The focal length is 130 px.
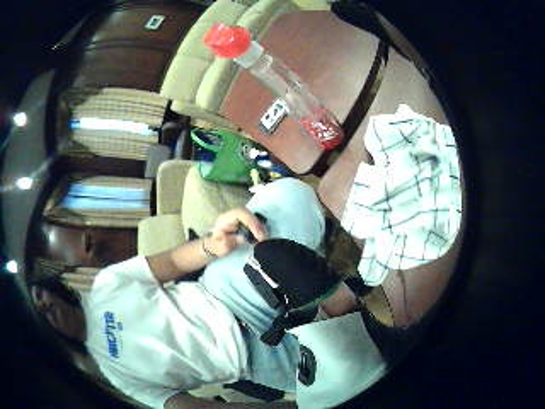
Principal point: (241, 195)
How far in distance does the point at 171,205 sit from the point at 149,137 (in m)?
2.11

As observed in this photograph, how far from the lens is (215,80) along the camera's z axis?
2.431ft

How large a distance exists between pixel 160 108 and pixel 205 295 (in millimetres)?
2770

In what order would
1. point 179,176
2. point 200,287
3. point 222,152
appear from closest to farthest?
point 200,287, point 222,152, point 179,176

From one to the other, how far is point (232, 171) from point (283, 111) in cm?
44.7

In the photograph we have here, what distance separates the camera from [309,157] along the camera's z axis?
269 millimetres

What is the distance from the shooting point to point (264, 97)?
36.8cm

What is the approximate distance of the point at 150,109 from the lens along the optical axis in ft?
5.84

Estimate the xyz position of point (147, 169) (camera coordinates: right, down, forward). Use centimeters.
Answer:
(-130.3, -35.9, 155.5)

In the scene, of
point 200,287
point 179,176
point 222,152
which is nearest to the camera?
point 200,287

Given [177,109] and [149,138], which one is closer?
[177,109]

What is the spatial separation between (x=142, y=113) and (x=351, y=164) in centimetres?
289.6

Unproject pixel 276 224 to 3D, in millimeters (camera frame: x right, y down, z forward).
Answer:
(60, 49, 221)

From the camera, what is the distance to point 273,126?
336 millimetres

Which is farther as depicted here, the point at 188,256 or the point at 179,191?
the point at 179,191

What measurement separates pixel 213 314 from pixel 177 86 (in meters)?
1.55

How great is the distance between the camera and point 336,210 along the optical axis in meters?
0.22

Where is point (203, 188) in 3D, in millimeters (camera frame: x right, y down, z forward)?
(-217, -41, 733)

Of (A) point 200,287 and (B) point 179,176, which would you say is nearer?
(A) point 200,287

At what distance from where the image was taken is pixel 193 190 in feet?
2.60

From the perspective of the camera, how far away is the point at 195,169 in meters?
0.84

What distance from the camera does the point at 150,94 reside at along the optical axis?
5.211 ft

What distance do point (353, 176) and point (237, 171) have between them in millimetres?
584
